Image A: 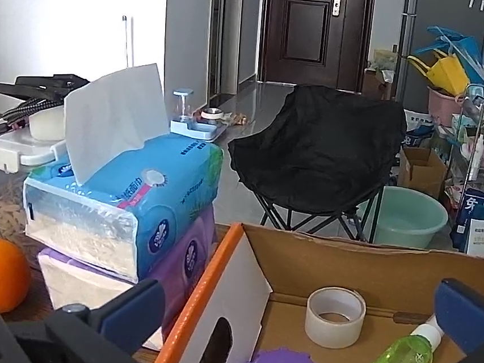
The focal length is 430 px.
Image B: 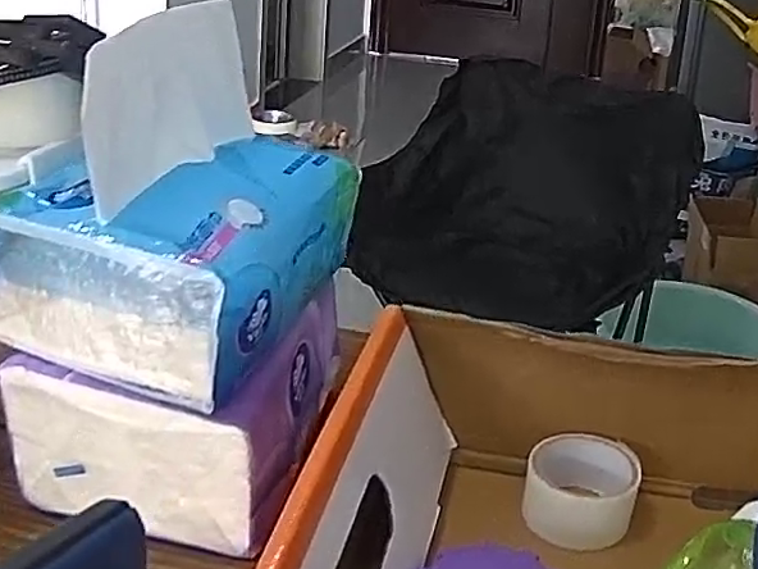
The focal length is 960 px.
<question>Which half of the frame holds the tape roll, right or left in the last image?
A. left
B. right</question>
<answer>B</answer>
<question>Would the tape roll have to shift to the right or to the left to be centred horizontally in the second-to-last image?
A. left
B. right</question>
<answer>A</answer>
